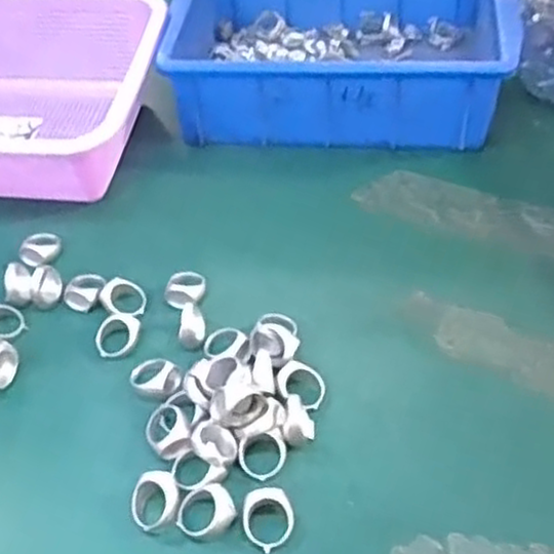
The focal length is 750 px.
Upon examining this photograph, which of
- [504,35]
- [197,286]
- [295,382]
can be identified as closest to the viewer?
[295,382]

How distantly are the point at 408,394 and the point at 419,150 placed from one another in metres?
0.21

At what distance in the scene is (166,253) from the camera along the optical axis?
0.50 metres

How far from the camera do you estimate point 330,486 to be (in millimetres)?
371

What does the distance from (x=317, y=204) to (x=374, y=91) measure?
84mm

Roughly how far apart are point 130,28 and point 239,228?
7.43 inches

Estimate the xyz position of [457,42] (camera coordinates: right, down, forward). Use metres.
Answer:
(0.144, -0.188, 0.619)

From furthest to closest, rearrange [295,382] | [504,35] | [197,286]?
[504,35], [197,286], [295,382]

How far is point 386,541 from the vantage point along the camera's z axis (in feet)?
1.15

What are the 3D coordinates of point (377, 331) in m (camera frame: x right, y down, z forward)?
(0.058, 0.032, 0.438)

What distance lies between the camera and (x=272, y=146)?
1.824 ft

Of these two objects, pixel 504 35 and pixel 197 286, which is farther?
pixel 504 35

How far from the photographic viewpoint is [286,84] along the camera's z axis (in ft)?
1.70

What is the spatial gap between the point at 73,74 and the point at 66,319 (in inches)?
9.53

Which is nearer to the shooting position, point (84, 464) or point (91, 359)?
point (84, 464)

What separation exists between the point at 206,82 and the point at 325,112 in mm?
85

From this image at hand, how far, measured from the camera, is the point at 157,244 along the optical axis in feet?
1.66

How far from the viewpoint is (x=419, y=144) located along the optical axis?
21.15 inches

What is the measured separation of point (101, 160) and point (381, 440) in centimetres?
25.8

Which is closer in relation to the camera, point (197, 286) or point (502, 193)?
point (197, 286)

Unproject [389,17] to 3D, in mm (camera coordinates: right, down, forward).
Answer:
(90, -208, 619)

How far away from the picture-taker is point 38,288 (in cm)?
45.4

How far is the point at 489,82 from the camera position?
1.637ft
